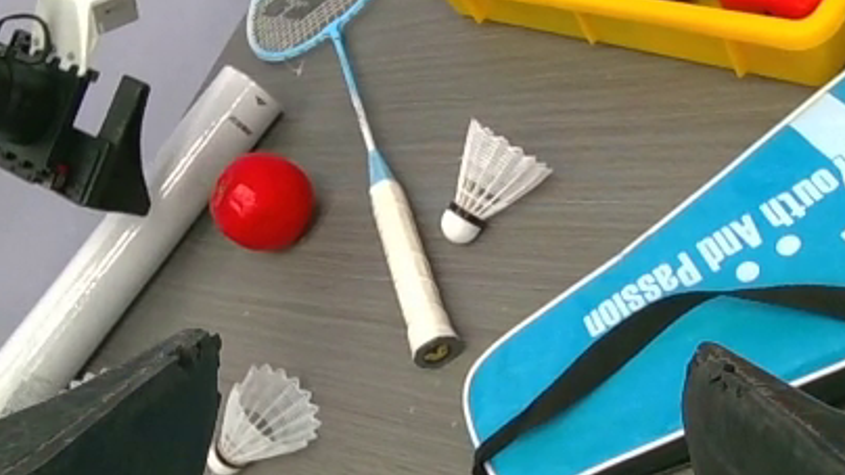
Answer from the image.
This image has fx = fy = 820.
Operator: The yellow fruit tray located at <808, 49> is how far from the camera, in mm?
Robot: 446 mm
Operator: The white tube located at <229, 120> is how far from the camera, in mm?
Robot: 729 mm
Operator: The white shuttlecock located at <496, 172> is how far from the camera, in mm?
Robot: 525 mm
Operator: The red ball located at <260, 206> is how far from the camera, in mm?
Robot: 619 mm
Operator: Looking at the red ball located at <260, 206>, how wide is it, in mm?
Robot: 79 mm
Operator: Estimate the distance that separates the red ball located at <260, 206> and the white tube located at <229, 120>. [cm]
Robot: 14.9 cm
